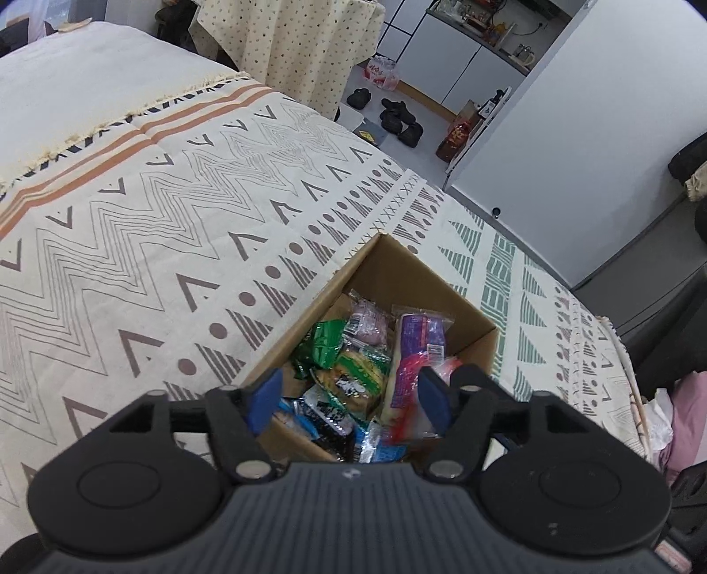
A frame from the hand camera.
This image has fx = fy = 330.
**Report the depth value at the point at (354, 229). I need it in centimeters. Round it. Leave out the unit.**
45

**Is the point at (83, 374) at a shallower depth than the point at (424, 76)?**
yes

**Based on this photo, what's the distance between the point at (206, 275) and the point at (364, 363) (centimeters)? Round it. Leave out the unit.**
18

